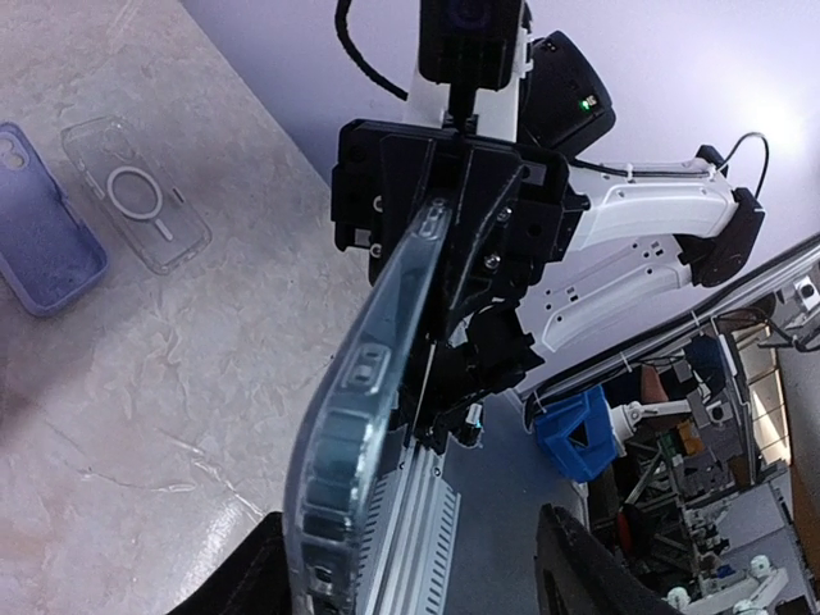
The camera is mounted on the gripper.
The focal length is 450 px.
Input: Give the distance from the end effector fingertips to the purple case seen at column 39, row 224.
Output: 30.9 centimetres from the fingertips.
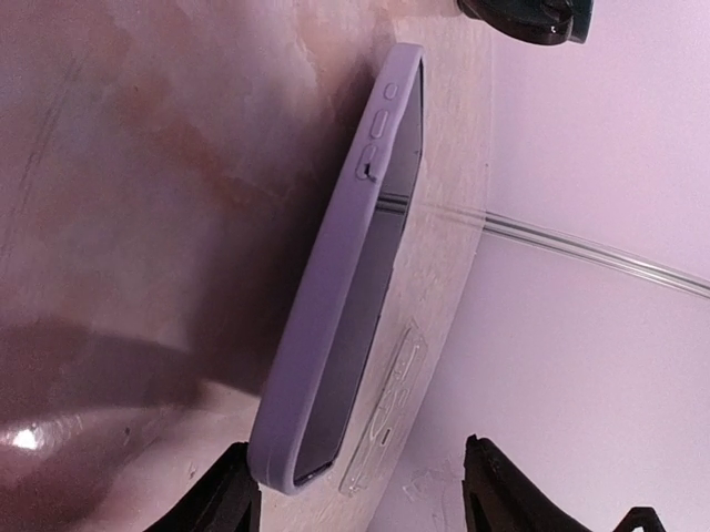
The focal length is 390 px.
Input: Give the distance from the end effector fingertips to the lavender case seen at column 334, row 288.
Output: 4.6 centimetres from the fingertips.
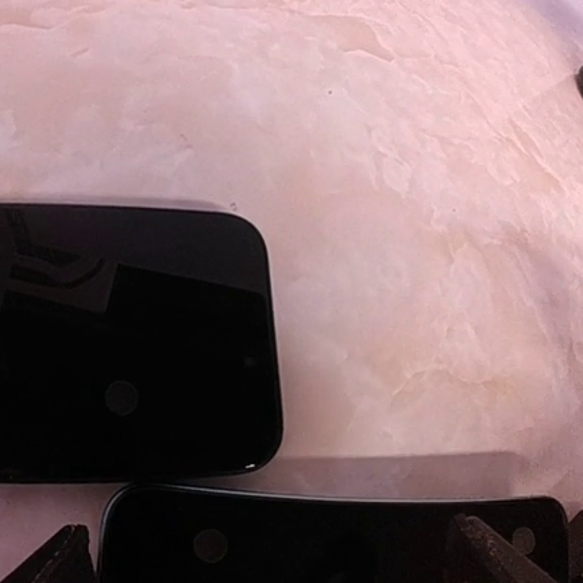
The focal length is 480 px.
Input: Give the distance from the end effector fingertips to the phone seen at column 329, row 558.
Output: 2.5 centimetres from the fingertips.
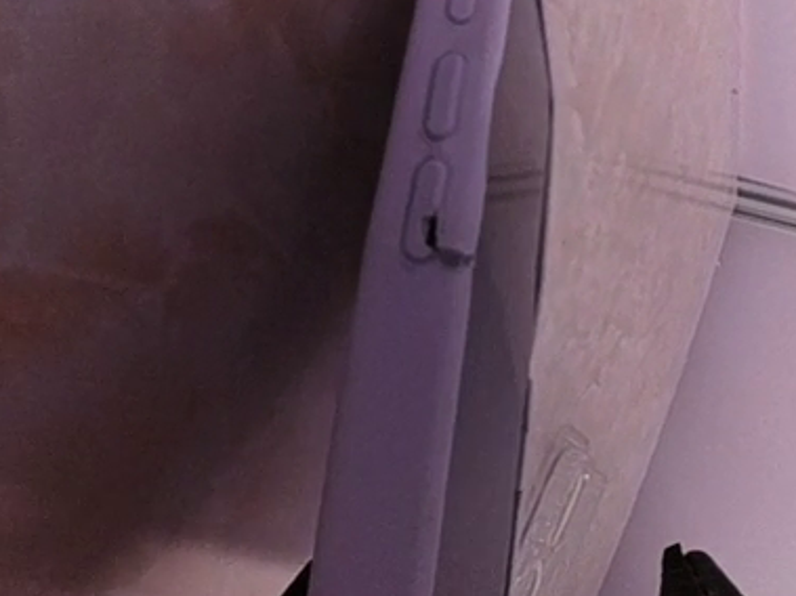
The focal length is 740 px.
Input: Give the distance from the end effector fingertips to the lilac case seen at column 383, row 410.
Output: 4.4 centimetres from the fingertips.
